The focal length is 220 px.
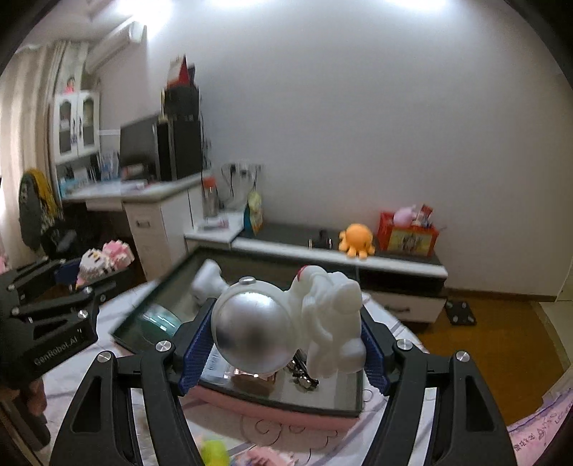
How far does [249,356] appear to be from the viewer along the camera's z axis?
86mm

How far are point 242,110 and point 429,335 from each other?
5.750ft

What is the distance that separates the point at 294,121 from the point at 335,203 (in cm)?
53.5

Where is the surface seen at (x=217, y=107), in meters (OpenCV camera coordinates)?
(-0.408, -0.877, 1.157)

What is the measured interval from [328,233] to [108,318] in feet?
3.814

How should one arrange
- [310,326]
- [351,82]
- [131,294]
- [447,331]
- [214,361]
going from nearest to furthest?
1. [310,326]
2. [214,361]
3. [131,294]
4. [351,82]
5. [447,331]

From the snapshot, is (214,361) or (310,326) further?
(214,361)

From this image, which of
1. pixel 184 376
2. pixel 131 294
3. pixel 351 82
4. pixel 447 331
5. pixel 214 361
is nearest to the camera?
pixel 184 376

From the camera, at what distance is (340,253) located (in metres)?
1.066

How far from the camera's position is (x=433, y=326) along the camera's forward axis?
107.7 cm

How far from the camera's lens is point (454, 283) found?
127.8 centimetres

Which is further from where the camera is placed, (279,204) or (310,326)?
(279,204)

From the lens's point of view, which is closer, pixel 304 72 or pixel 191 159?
pixel 304 72

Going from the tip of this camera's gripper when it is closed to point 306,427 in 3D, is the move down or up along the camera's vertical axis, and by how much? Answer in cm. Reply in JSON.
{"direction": "down", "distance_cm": 14.2}

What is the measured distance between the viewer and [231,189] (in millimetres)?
1378

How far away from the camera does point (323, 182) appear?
48.75 inches

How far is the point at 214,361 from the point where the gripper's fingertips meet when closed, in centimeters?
13.3

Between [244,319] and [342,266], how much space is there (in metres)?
0.271

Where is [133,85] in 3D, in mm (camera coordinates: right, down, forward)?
(-1256, -1353, 1165)

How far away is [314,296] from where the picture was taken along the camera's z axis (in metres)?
0.089

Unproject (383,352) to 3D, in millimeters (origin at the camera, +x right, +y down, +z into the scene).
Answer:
(36, 38, 67)

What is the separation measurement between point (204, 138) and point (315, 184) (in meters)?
0.790

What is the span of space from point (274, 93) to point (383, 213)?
94.9 cm

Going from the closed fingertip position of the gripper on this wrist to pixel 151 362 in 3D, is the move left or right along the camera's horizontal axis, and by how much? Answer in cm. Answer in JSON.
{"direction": "left", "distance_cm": 4.6}

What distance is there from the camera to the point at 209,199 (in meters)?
1.312

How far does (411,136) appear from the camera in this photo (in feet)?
3.213

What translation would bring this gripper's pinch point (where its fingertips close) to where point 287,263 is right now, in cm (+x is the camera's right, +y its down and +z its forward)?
(0.7, -0.8, 22.3)
